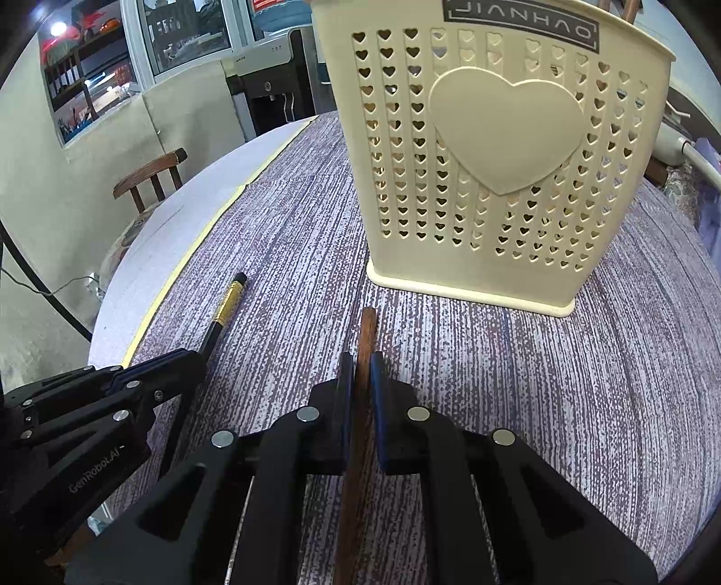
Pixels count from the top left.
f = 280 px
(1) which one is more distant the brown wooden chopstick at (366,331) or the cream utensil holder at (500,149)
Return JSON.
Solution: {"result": "brown wooden chopstick"}
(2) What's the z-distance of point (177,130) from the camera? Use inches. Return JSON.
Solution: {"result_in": 25.4}
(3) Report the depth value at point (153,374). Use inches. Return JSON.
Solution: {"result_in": 3.9}
